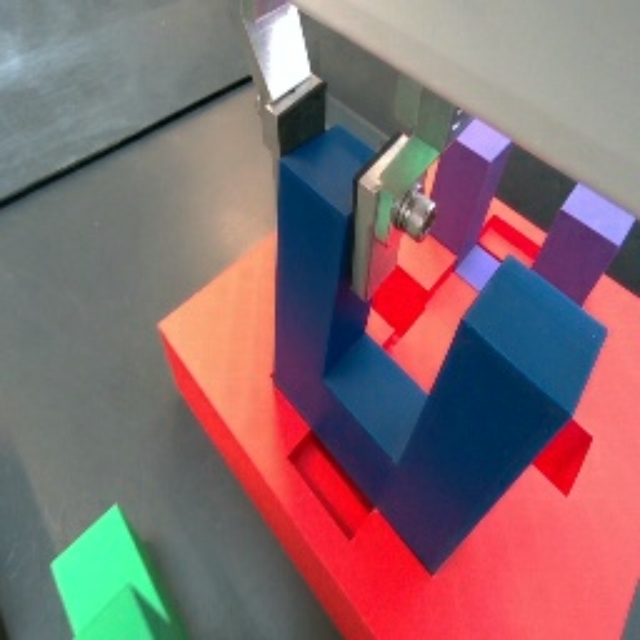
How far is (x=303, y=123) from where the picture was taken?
0.133 meters

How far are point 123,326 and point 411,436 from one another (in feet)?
0.746

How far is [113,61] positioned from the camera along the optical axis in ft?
1.257

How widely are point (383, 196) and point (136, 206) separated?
0.302 metres

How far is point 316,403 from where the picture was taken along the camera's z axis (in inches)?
6.98

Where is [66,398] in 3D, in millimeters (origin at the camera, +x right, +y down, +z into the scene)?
(-162, 39, 254)

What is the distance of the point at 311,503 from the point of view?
17.6 cm

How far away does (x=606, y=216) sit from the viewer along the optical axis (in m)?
0.196

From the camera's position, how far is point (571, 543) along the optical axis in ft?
0.562

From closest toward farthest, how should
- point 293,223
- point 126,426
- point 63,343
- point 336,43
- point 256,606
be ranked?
point 293,223
point 256,606
point 126,426
point 63,343
point 336,43

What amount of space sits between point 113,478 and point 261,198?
215 millimetres

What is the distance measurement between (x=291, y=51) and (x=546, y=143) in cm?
8.7

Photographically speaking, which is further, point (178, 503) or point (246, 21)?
point (178, 503)

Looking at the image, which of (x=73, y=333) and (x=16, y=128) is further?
(x=16, y=128)

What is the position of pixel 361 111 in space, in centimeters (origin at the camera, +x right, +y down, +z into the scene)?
(5.4, -17.6, 43.6)

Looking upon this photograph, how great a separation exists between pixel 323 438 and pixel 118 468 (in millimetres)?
134

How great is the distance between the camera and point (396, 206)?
4.30 inches

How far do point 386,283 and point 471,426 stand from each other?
0.158 metres

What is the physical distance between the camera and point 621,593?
6.38 inches

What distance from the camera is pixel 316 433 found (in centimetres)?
18.9

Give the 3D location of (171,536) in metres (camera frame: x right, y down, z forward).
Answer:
(-0.079, 0.091, 0.217)

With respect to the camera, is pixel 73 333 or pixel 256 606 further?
pixel 73 333

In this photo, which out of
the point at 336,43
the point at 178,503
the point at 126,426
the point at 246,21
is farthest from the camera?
the point at 336,43
